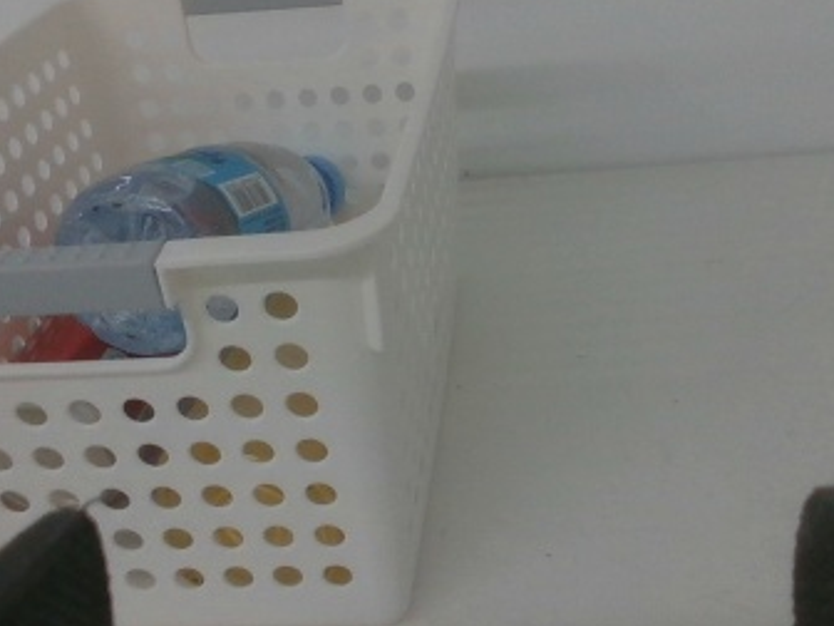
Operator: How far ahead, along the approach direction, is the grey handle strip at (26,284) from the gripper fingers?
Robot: 146 mm
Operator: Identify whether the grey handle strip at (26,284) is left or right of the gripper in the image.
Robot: left
